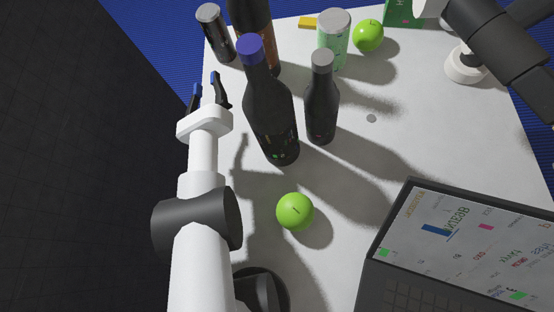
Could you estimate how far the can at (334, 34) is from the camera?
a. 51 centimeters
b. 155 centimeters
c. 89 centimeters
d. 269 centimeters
a
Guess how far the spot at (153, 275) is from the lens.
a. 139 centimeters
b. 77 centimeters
b
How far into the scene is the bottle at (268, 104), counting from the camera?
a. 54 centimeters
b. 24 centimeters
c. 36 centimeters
c
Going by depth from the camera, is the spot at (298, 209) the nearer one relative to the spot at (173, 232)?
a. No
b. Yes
a
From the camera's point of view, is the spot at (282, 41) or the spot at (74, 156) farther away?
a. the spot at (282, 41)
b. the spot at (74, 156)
a
